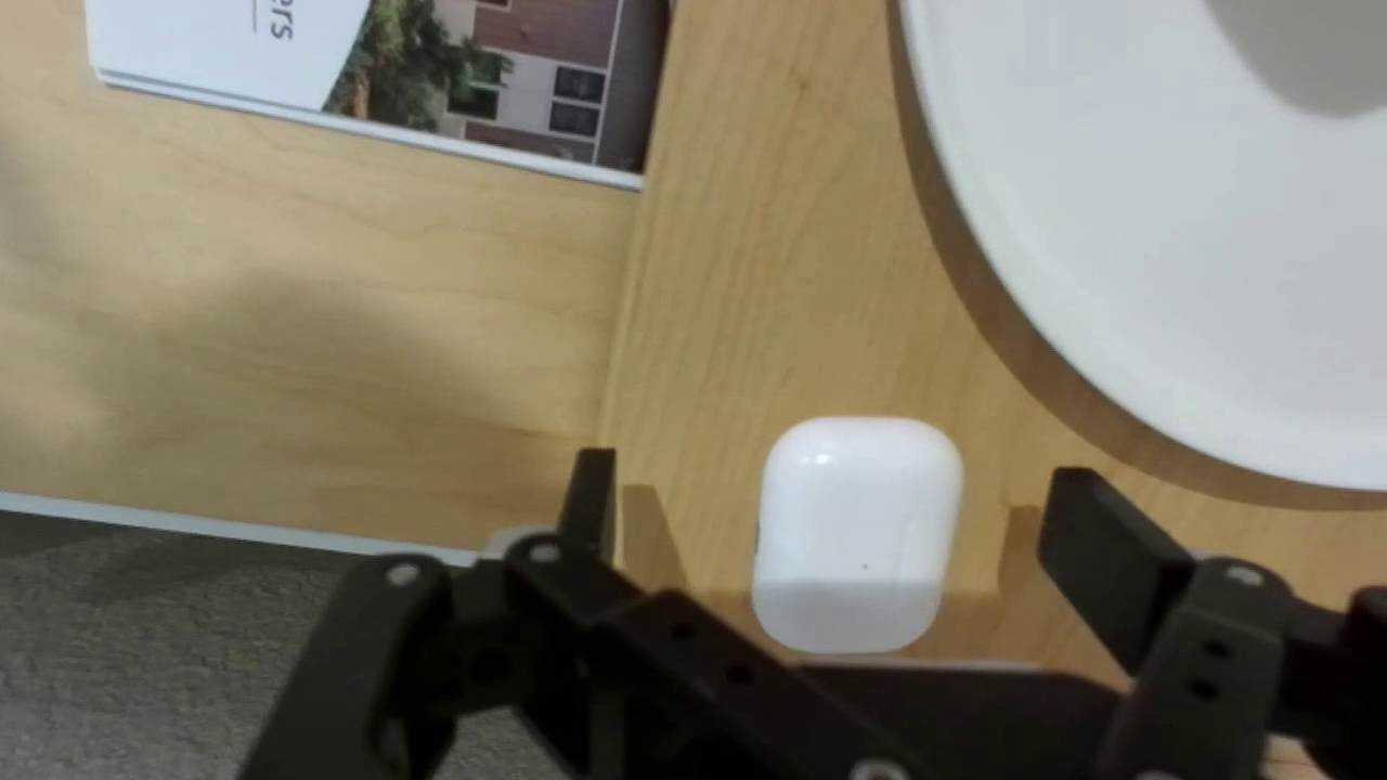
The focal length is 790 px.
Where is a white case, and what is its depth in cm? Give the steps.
Pixel: (859, 532)
Endpoints: (757, 525), (951, 545)
Size in pixels = sqrt((951 - 757)**2 + (545 - 525)**2) = 195 px
Physical size ~ 4.2 cm
Distance from the camera = focal length * physical size / size in pixels = 790 * 4.2 / 195 = 17.0 cm
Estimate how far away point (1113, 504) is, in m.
0.14
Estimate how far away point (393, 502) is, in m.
0.23
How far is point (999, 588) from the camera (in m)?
0.20
